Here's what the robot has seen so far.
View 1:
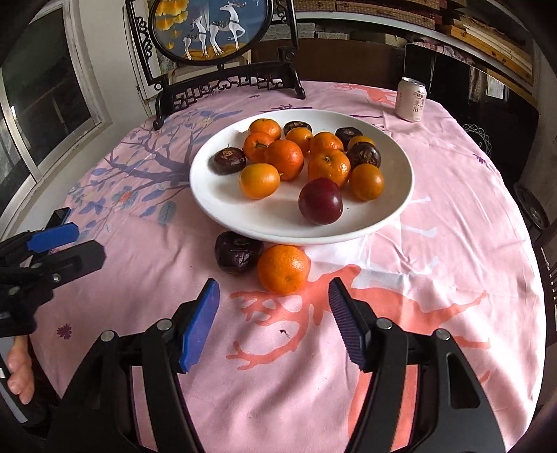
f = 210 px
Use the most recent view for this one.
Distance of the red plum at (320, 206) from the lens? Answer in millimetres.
around 170 millimetres
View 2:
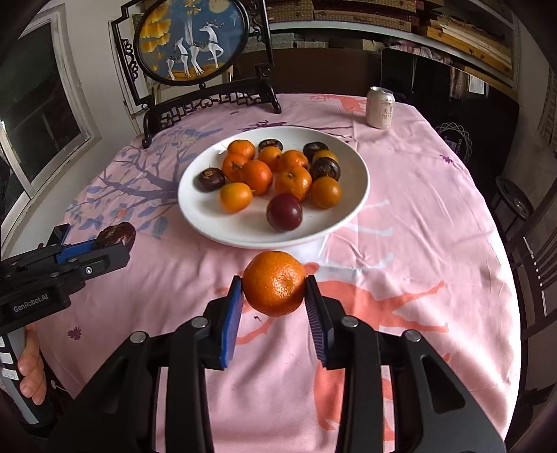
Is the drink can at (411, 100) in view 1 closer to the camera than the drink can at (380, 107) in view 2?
yes
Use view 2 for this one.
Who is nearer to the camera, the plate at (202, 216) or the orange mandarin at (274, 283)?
the orange mandarin
